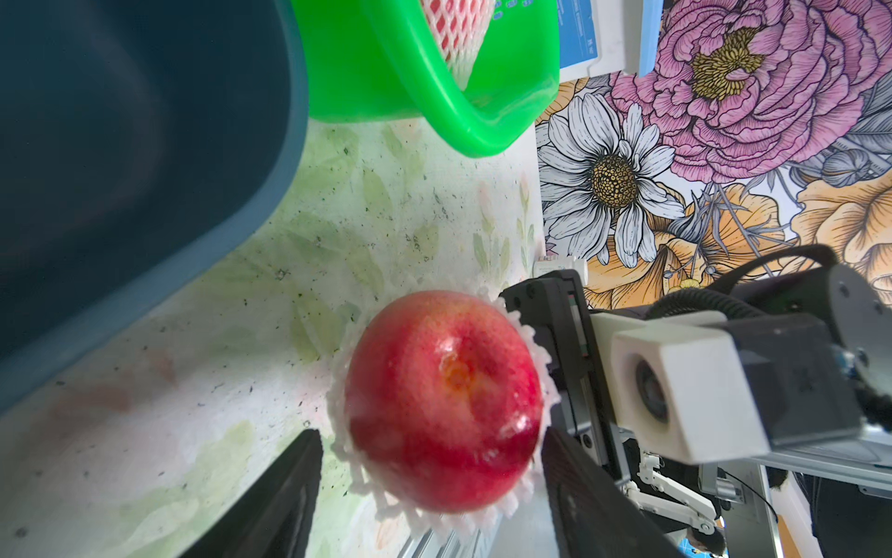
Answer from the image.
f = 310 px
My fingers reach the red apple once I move 0.2 cm to the right, 1.9 cm up and 0.2 cm forward.
